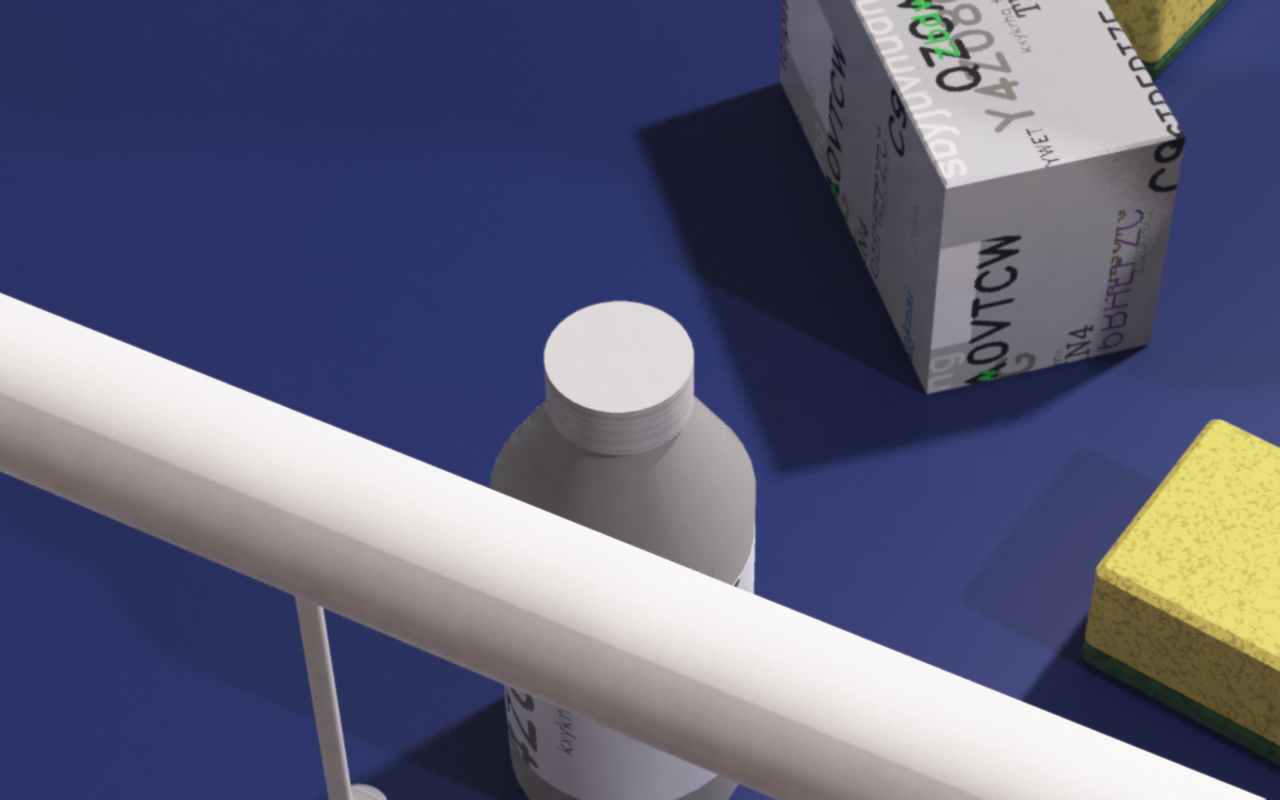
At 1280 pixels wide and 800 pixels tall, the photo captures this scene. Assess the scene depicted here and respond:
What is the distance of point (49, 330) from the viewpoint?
0.448m

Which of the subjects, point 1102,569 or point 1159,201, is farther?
point 1159,201

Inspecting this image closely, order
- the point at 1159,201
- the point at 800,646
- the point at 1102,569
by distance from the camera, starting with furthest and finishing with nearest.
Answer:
the point at 1159,201
the point at 1102,569
the point at 800,646

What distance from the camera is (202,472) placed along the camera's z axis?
0.432 meters

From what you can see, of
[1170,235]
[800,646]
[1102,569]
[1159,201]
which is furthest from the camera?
[1170,235]

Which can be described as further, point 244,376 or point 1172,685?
point 244,376

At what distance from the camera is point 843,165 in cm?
79.1

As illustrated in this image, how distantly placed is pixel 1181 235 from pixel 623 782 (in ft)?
0.806

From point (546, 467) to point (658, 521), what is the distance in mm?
25

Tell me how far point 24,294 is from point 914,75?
0.247 meters

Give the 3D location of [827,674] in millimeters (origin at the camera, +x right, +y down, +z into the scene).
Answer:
(26, 38, 403)

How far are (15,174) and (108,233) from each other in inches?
1.46

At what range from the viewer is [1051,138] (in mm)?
714

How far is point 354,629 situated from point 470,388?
82 mm

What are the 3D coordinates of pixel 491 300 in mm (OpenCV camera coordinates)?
(-40, -27, 785)

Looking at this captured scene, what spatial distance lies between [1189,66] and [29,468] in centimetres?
48.1

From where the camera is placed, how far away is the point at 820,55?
0.790 metres

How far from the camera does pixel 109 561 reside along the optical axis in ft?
2.389

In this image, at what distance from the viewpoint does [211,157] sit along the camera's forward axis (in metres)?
0.823

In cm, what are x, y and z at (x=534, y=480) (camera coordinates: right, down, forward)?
(-2.2, 1.7, 60.3)

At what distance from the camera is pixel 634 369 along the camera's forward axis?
23.09 inches

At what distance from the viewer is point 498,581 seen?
0.417 metres

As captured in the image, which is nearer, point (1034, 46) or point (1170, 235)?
point (1034, 46)
